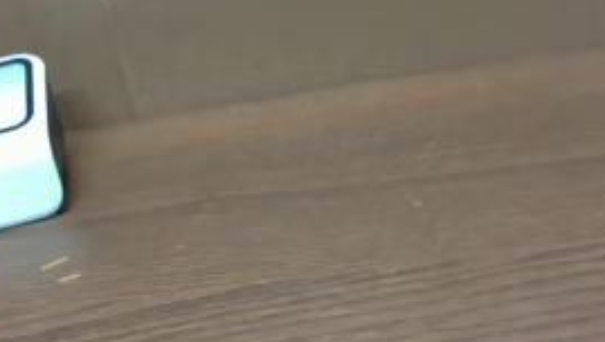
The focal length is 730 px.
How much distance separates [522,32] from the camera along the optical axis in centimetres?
60.0

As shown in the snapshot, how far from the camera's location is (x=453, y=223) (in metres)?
0.43

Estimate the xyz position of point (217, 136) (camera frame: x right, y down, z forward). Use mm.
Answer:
(-69, -28, 578)

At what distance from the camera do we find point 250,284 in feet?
1.33

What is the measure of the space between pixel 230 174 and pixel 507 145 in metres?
0.19

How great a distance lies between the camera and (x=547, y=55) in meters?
0.61

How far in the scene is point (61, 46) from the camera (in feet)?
1.98

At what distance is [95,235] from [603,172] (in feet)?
1.04

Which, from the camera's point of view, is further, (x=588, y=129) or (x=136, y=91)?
(x=136, y=91)

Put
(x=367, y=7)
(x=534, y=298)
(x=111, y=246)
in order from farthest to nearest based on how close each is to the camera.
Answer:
(x=367, y=7) > (x=111, y=246) > (x=534, y=298)

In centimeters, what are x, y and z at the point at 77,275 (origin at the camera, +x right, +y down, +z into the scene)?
(-13.9, 6.4, 43.8)

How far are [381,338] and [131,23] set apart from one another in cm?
36.2

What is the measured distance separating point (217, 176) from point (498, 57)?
0.26 m

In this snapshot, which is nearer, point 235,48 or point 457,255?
point 457,255

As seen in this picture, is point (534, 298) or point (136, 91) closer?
point (534, 298)

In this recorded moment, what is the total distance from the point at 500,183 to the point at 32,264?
0.30 meters

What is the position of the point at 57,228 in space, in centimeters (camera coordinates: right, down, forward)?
(-17.1, 4.0, 49.2)

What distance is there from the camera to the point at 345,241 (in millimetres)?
428

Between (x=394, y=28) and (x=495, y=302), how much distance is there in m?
0.29

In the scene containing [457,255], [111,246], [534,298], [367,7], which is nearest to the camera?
[534,298]

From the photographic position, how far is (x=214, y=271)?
42.3 cm

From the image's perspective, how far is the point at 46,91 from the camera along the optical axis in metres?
0.53

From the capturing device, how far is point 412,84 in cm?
60.3
